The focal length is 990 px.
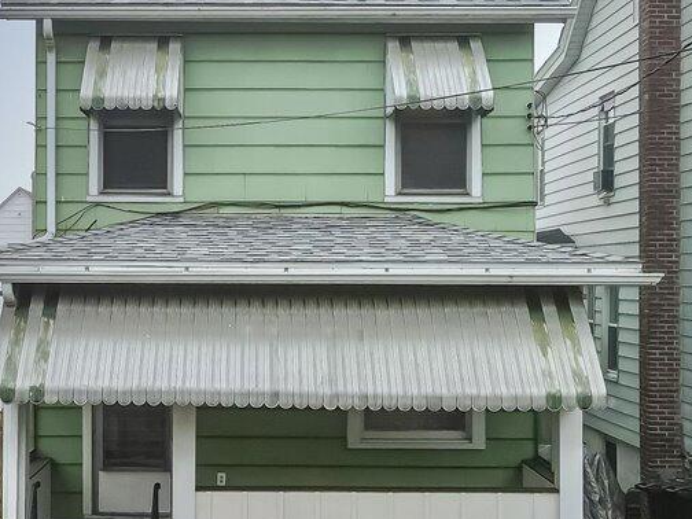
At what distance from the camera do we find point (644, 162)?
15550 millimetres

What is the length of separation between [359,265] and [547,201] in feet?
41.5

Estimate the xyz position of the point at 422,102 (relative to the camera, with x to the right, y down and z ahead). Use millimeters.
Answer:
(785, -1694, 10878)

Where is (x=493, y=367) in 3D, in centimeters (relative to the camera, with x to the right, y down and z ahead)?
(129, 97, 913)

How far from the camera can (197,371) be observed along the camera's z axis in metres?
8.78

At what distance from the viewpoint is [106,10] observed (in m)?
10.7

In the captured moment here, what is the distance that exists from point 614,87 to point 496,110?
6.46 meters

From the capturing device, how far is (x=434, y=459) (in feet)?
36.3

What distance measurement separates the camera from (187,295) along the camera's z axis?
9.44 metres

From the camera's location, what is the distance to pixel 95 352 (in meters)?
8.82

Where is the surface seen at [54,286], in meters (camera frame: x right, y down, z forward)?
(-2.83, 0.26, 9.28)

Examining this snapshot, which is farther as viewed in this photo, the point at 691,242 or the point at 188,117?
the point at 691,242

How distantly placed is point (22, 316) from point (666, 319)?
32.3ft

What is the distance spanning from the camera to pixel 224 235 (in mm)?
10135

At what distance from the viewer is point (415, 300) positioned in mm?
9669

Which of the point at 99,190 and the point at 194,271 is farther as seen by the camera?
the point at 99,190

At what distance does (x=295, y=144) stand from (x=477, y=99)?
6.63 feet

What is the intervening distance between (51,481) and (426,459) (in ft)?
13.6

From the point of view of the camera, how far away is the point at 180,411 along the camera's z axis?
358 inches

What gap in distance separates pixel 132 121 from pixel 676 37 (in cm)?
866

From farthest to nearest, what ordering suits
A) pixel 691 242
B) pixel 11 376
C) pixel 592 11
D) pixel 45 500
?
1. pixel 592 11
2. pixel 691 242
3. pixel 45 500
4. pixel 11 376

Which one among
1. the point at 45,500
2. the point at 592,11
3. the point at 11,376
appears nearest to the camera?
the point at 11,376
